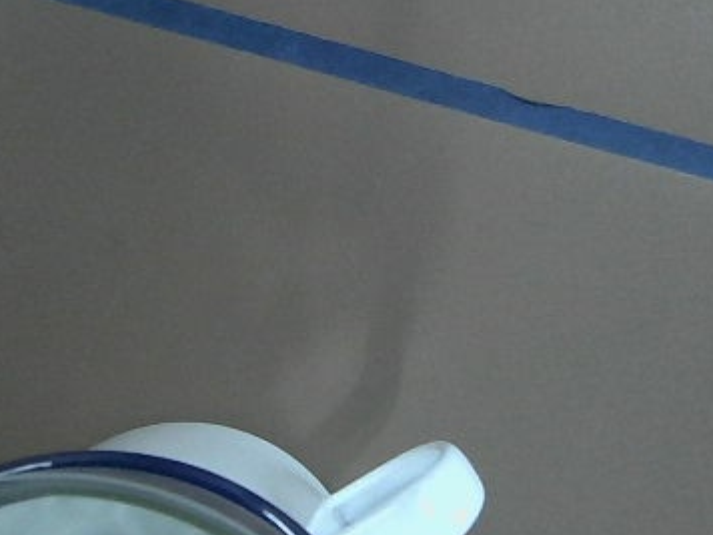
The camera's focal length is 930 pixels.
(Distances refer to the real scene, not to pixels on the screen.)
- Checking: how far is the spot at pixel [113, 281] from the spot at pixel [9, 3]? Roughly is fine.
- I'd say 3 in.
- distance camera the spot at pixel [339, 357]
Roughly is fine.
- Looks like 10 in.
- What's the depth of the spot at pixel [453, 289] in this frame? Roughly is fine.
- The depth is 10 in.
- In this picture, how far from the camera is the spot at pixel [285, 253]? Roughly is fine.
- 10 in, roughly.
